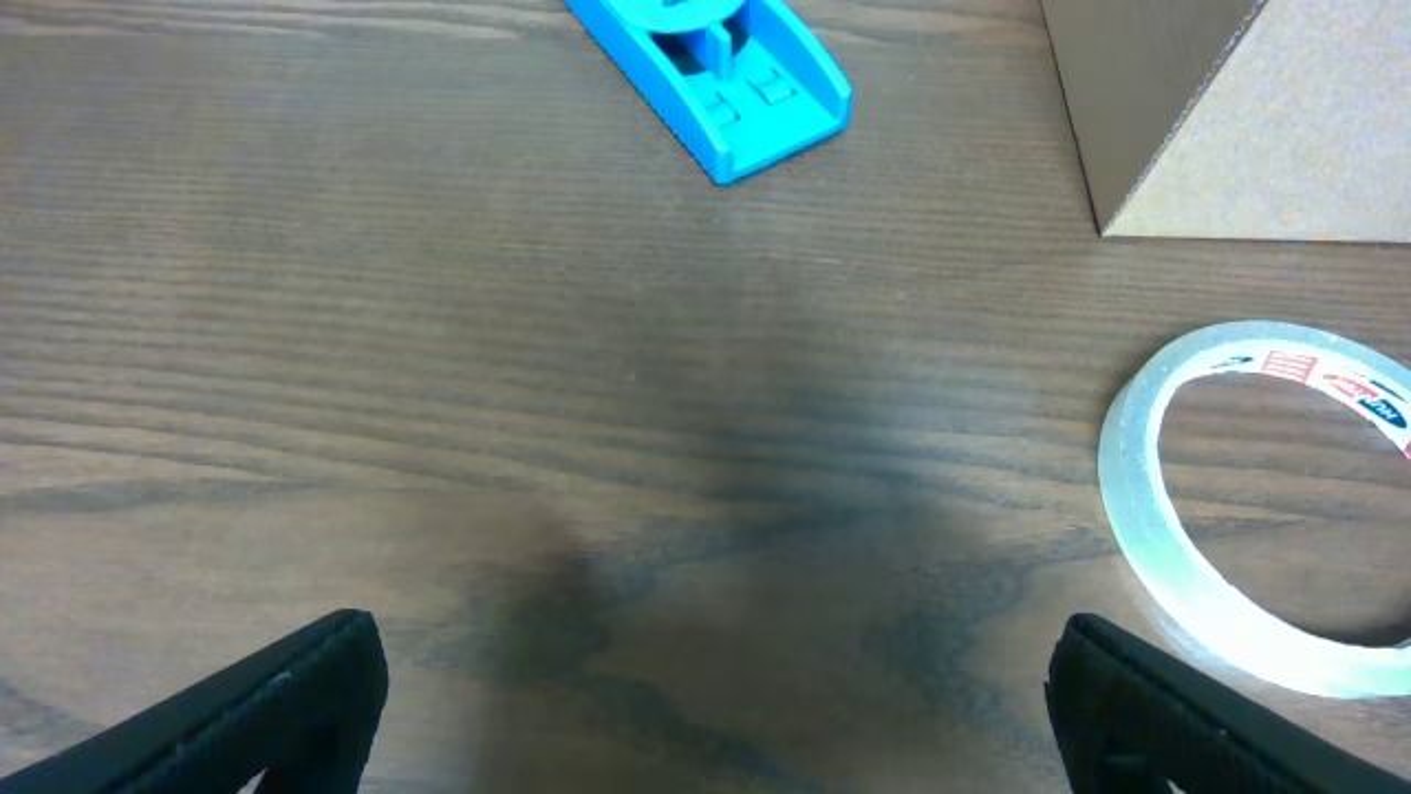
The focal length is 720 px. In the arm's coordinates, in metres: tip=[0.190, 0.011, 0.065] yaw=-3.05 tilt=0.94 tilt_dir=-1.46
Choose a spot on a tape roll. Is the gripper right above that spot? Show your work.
Tape roll: at (1315, 664)
Going straight down, the gripper lands at: (713, 703)
Error right in the image ≈ 0.130 m
Error up in the image ≈ 0.008 m
Image right, in the arm's axes = (cos(yaw), sin(yaw)) = (cos(-3.05), sin(-3.05)) = (-0.996, -0.091)
Image up, in the arm's axes = (-sin(yaw), cos(yaw)) = (0.091, -0.996)
Move = error right × image right + error up × image up = 0.130 × (-0.996, -0.091) + 0.008 × (0.091, -0.996) = (-0.129, -0.020) m
Target = tip + move = (0.190, 0.011) + (-0.129, -0.020) = (0.061, -0.009) m
Length of the move = √((-0.129)² + (-0.020)²) = 0.131 m
Lined up (within 0.02 m)? 0.131 ≥ 0.02, so no
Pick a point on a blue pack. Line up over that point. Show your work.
Blue pack: at (728, 65)
Going straight down, the gripper lands at: (713, 703)
Error right in the image ≈ 0.004 m
Error up in the image ≈ 0.195 m
Image right, in the arm's axes = (cos(yaw), sin(yaw)) = (cos(-3.05), sin(-3.05)) = (-0.996, -0.091)
Image up, in the arm's axes = (-sin(yaw), cos(yaw)) = (0.091, -0.996)
Move = error right × image right + error up × image up = 0.004 × (-0.996, -0.091) + 0.195 × (0.091, -0.996) = (0.014, -0.195) m
Target = tip + move = (0.190, 0.011) + (0.014, -0.195) = (0.204, -0.184) m
Length of the move = √(0.014² + (-0.195)²) = 0.196 m
Lined up already (within 0.02 m)? 0.196 ≥ 0.02, so no
